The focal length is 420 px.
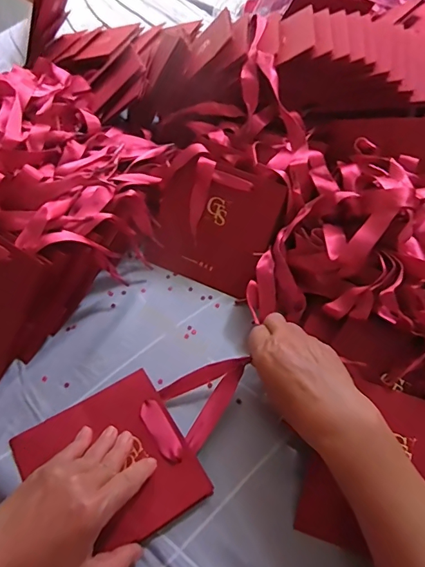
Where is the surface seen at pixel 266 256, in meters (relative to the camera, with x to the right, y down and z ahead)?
(0.060, -0.030, 0.476)

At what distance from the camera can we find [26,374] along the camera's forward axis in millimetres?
436

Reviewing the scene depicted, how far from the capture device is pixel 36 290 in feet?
1.351

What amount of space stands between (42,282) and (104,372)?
111 mm

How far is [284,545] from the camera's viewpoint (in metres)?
0.363

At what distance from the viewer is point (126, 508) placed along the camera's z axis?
0.359 meters

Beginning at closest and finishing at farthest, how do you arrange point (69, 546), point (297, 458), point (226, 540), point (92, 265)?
1. point (69, 546)
2. point (226, 540)
3. point (297, 458)
4. point (92, 265)

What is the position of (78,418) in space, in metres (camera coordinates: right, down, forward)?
(-0.130, 0.130, 0.410)

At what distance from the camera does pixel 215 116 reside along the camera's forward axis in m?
0.544

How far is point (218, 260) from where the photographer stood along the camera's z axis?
507 millimetres

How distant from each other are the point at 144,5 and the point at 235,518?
1078 millimetres

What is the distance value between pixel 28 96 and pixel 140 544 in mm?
537

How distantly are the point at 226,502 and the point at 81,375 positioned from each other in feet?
0.620

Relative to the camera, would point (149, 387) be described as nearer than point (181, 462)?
No

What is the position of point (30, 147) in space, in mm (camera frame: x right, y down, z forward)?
(-225, -169, 526)

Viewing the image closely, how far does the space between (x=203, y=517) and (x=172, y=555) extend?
0.037 meters

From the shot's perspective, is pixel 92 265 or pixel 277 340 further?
pixel 92 265

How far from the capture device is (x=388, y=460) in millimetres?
302

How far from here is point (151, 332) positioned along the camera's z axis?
1.547 feet

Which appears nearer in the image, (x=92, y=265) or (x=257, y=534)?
(x=257, y=534)

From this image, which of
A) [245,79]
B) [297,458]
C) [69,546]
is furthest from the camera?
[245,79]

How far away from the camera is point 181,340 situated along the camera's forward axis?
470 millimetres

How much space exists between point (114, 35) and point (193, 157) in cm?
49.5
